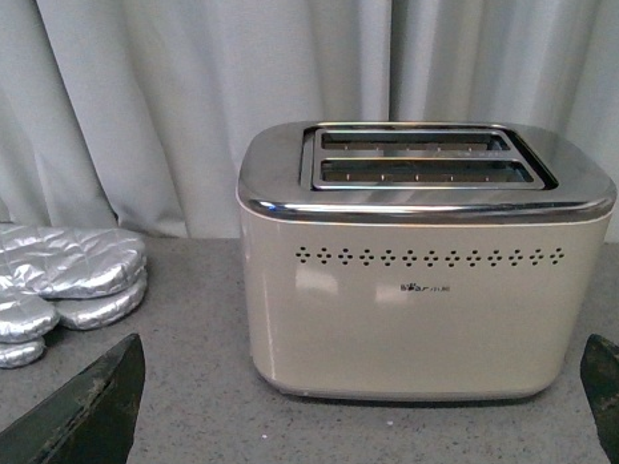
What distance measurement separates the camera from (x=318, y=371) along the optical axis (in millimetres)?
388

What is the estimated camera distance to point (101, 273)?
1.610 feet

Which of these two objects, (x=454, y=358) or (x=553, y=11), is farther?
(x=553, y=11)

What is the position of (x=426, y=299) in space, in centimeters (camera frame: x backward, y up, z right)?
(-34.8, -4.4, 7.7)

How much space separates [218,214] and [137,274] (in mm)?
139

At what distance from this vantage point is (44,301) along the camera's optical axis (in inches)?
18.52

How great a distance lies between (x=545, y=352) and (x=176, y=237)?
0.413 meters

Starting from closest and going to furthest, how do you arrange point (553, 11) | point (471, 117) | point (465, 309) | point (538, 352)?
point (465, 309) → point (538, 352) → point (553, 11) → point (471, 117)

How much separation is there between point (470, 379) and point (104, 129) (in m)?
0.415

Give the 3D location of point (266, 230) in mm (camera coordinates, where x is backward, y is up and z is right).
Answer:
(-332, 1, -27)

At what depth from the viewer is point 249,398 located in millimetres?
417

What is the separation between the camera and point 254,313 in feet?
1.257

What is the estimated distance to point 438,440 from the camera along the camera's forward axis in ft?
1.262

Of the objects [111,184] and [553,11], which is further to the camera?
[111,184]

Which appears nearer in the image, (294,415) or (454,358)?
(454,358)

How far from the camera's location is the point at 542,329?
0.364m

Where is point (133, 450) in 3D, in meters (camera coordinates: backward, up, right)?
(-0.377, -0.156, -0.125)

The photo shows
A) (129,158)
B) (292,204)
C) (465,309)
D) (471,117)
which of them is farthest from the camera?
(471,117)

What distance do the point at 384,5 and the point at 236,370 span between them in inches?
13.99

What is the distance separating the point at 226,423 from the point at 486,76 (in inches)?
17.37

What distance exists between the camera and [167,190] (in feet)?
1.956

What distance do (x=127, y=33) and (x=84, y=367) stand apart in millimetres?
321

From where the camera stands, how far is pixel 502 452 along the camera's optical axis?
14.82 inches
